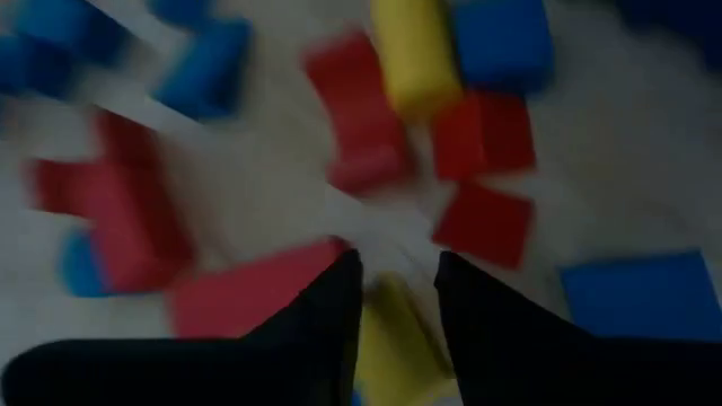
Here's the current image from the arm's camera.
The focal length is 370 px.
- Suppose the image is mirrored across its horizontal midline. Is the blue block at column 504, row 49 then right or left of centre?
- Right
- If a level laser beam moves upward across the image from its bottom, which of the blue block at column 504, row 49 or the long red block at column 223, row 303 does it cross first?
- The long red block
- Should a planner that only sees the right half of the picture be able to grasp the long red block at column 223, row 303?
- No
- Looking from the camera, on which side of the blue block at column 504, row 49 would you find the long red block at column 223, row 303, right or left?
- Left
